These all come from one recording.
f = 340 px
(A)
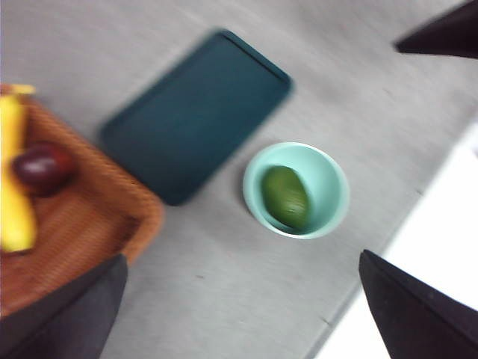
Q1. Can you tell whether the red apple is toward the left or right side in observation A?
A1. Left.

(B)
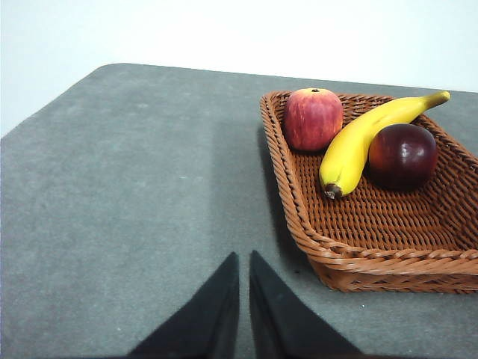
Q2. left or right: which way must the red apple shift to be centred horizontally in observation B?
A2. Left.

